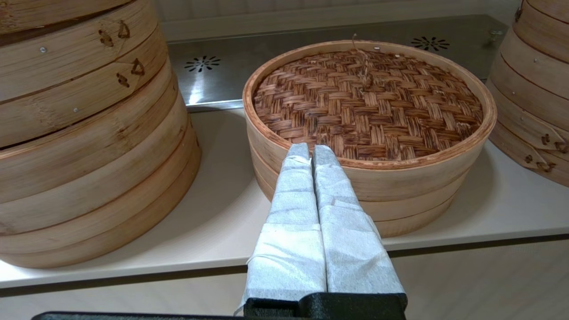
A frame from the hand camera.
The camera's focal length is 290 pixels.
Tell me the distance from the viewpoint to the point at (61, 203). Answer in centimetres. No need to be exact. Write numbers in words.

twenty-five centimetres

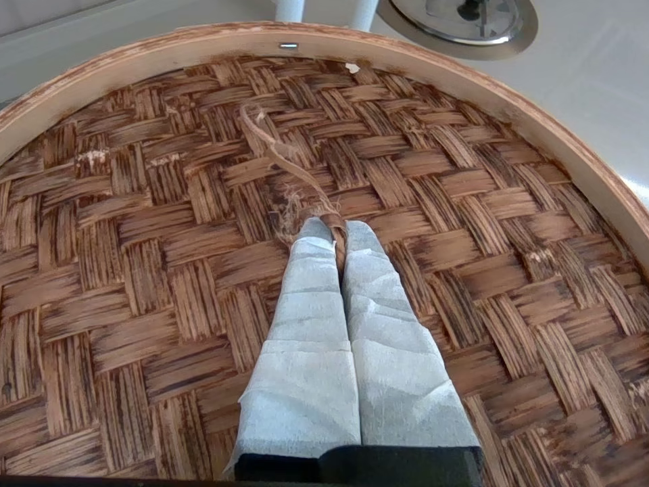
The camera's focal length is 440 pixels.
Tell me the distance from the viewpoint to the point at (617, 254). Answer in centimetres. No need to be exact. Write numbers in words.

seventeen centimetres

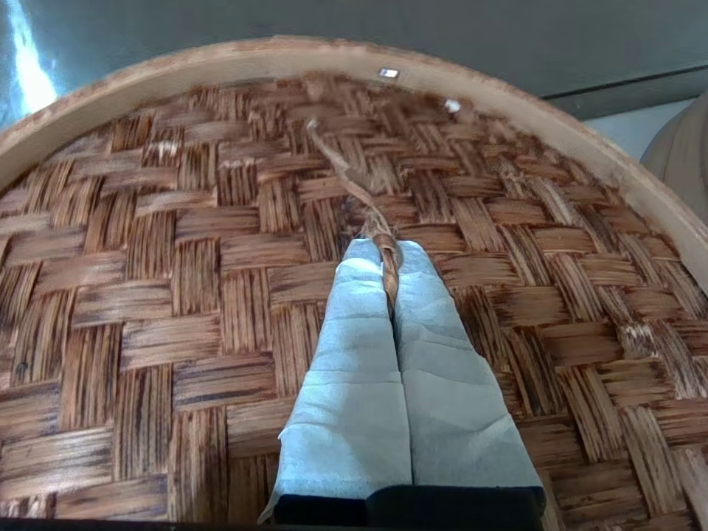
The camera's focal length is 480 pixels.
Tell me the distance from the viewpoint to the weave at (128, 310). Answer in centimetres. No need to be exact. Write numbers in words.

thirteen centimetres

